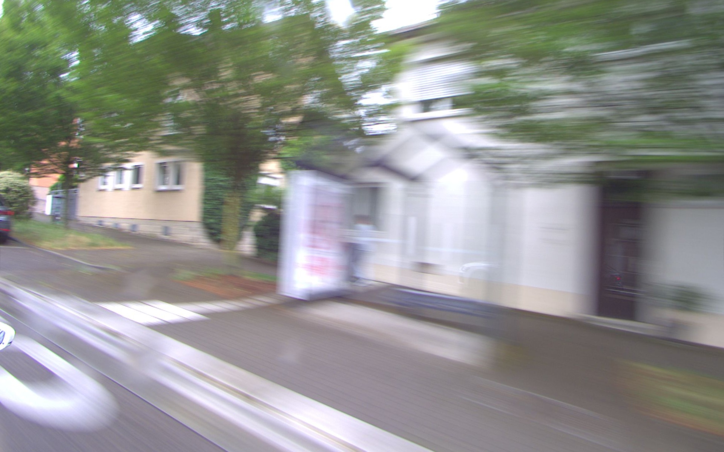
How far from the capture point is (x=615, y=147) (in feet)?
10.6

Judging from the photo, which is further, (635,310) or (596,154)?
(635,310)

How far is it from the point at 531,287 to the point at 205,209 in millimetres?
11383

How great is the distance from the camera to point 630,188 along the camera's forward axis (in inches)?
343

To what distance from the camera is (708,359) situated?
568 cm

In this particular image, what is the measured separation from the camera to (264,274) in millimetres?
9410

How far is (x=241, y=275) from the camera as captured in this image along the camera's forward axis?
806 cm

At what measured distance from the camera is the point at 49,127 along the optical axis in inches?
413

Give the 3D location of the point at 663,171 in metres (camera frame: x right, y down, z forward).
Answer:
(5.49, -1.14, 6.81)

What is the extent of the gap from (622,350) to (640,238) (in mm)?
2398

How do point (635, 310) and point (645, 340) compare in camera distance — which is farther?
point (635, 310)

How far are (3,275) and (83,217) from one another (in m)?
15.8

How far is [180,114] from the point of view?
260 inches

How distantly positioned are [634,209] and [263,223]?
937 cm

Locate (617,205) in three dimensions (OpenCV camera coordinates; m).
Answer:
(4.97, -0.57, 7.29)

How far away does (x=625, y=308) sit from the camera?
23.5 feet

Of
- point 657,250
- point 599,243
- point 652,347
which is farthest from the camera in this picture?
point 599,243

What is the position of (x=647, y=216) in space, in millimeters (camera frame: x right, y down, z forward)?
(5380, -355, 7060)

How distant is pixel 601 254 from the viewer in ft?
24.4

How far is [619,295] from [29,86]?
15704 millimetres

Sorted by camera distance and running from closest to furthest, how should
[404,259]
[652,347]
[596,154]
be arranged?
1. [596,154]
2. [652,347]
3. [404,259]

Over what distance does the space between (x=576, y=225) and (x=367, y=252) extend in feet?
14.9

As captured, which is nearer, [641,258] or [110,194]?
[641,258]
